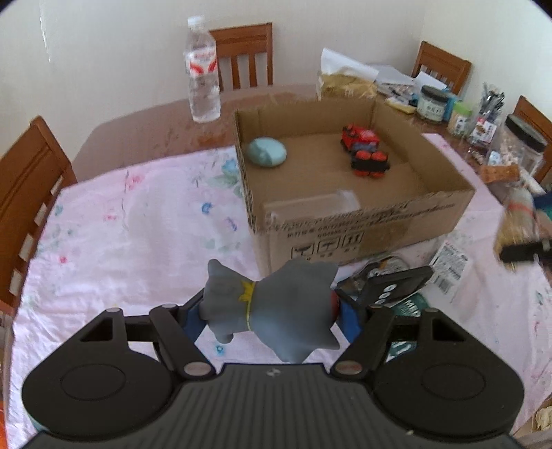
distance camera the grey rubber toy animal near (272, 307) 4.6 inches
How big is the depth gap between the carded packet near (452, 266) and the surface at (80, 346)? 7.1 inches
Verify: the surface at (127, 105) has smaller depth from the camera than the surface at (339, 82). no
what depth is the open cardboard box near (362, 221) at 8.1 inches
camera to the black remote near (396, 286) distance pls 7.9 inches
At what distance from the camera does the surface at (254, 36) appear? 36.2 inches
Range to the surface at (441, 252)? 9.8 inches
